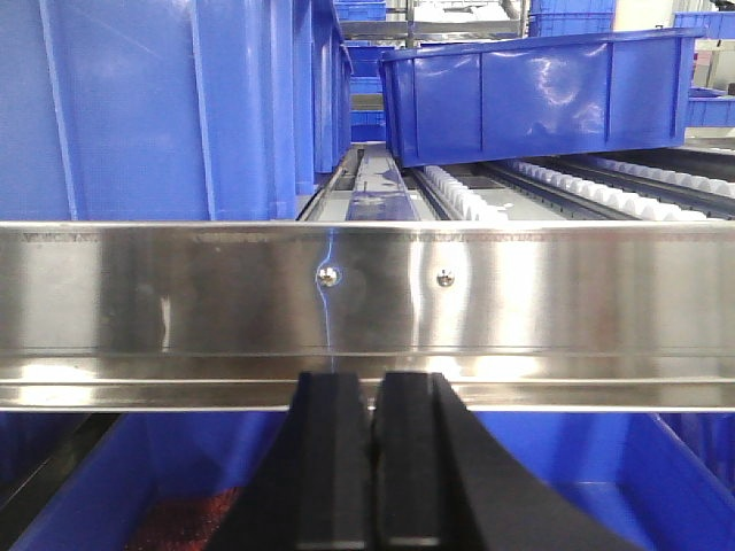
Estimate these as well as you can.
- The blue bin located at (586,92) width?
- 170 mm
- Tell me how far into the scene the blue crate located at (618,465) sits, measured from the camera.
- 872 mm
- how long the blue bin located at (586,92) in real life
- 450 mm
